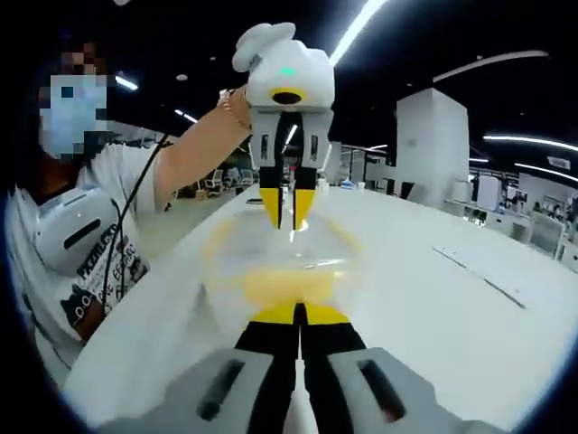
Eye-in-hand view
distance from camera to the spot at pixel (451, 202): 205.9 cm
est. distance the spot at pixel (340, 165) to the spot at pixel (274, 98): 692.4 cm
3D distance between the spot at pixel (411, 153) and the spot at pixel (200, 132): 337.0 cm
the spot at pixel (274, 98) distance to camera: 12.6 cm
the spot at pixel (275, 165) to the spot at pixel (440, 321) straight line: 25.2 cm
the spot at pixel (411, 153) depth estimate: 271.9 cm
